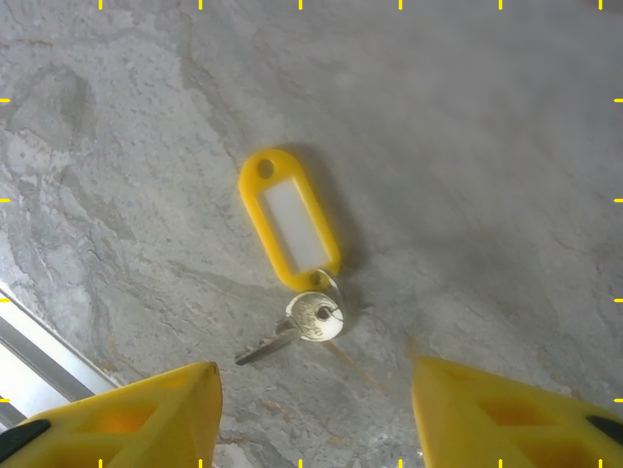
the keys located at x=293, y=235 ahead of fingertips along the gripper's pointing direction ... 1.7 inches
